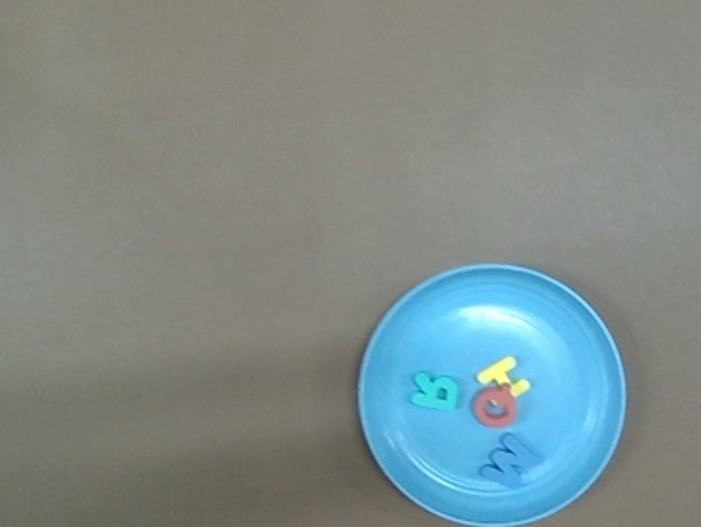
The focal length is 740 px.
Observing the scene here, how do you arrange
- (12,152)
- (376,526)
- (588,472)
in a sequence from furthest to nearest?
1. (12,152)
2. (376,526)
3. (588,472)

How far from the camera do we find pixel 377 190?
572 mm

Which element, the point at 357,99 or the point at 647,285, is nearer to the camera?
the point at 647,285

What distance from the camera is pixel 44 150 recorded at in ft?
2.012

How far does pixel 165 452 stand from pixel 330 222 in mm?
226

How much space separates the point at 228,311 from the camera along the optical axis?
1.937 ft

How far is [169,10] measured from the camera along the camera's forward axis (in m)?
0.596

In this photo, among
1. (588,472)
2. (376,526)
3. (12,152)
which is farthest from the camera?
(12,152)

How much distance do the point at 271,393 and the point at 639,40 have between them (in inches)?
15.49

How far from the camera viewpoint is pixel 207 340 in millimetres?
593

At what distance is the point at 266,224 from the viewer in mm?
585

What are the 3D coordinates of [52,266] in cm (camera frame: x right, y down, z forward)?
(-23.6, 0.3, 61.3)

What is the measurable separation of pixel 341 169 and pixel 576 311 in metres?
0.210

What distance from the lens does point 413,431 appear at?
560 millimetres

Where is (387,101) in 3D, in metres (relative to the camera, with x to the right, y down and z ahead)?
(0.029, -0.125, 0.570)

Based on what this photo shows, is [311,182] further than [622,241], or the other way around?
[311,182]

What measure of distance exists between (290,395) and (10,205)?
10.68 inches

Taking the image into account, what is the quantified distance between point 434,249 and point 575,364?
139 millimetres

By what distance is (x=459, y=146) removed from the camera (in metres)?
0.562

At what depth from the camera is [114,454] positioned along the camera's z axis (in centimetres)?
60.6

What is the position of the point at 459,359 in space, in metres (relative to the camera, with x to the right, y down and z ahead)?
(0.084, 0.073, 0.556)

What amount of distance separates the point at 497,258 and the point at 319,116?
0.177 m
